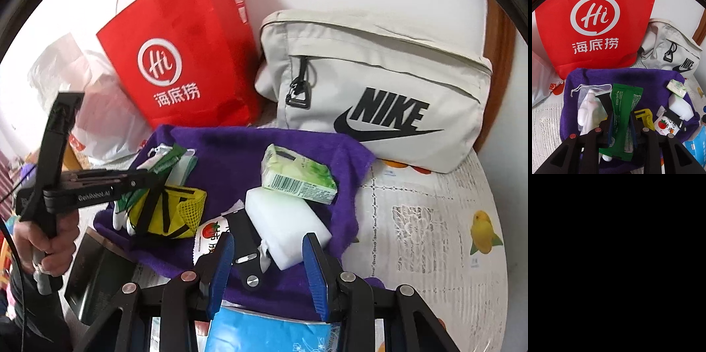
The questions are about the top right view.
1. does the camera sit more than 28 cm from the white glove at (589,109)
No
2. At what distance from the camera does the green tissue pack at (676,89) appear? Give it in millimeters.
170 mm.
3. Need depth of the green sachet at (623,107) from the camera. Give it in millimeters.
About 124 mm.
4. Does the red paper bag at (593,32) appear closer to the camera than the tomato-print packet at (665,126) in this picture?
Yes
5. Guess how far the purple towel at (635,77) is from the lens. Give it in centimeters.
Somewhere near 21.4 cm.
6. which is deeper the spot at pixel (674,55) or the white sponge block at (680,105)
The farther one is the spot at pixel (674,55).
